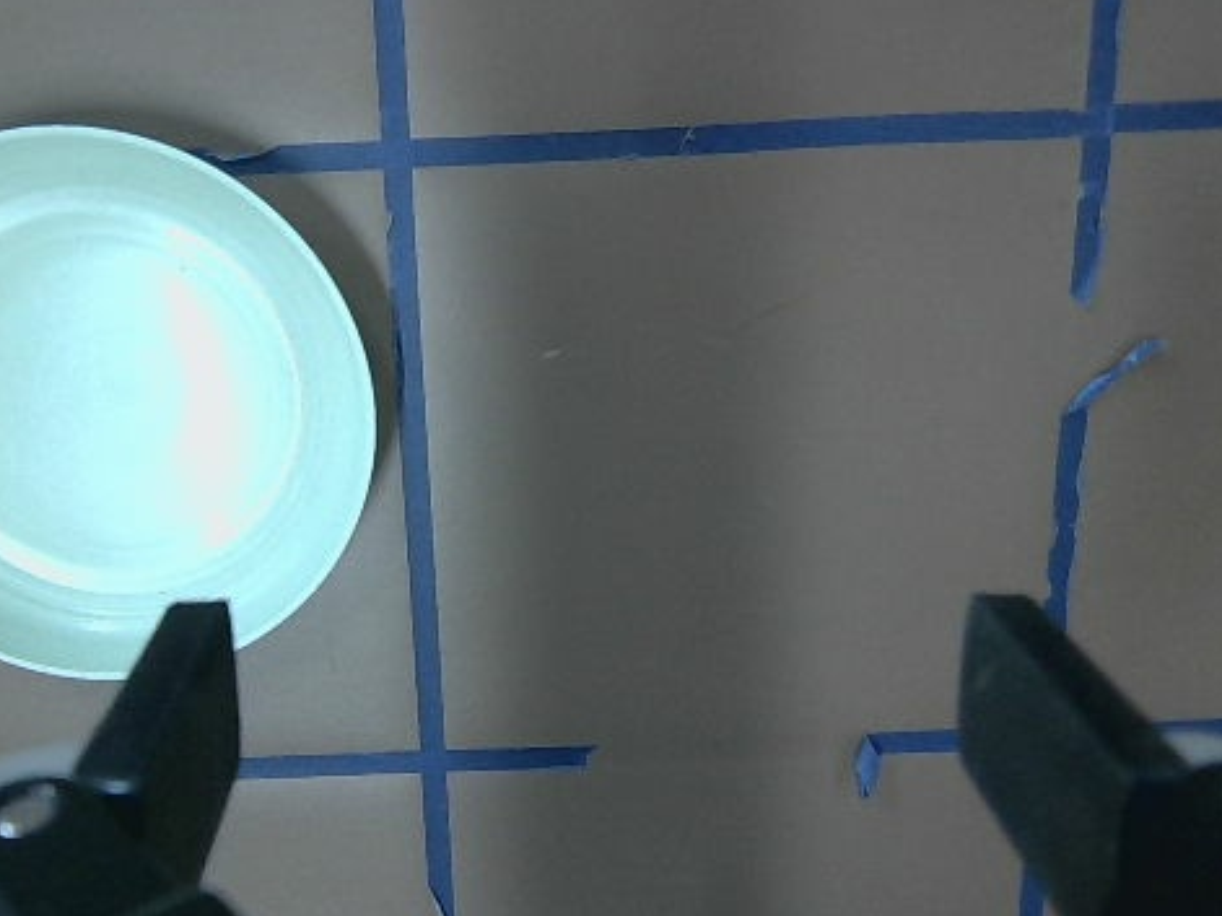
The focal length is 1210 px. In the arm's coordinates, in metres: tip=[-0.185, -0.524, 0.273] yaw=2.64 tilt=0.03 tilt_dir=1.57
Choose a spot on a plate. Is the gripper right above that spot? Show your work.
Plate: at (86, 385)
Going straight down, the gripper lands at: (549, 271)
Error right in the image ≈ -0.164 m
Error up in the image ≈ -0.038 m
Image right, in the arm's axes = (cos(yaw), sin(yaw)) = (cos(2.64), sin(2.64)) = (-0.877, 0.481)
Image up, in the arm's axes = (-sin(yaw), cos(yaw)) = (-0.481, -0.877)
Move = error right × image right + error up × image up = -0.164 × (-0.877, 0.481) + (-0.038) × (-0.481, -0.877) = (0.162, -0.046) m
Goal = tip + move = (-0.185, -0.524) + (0.162, -0.046) = (-0.023, -0.570) m
Distance to move = √(0.162² + (-0.046)²) = 0.168 m
Lined up (within 0.02 m)? 0.168 ≥ 0.02, so no
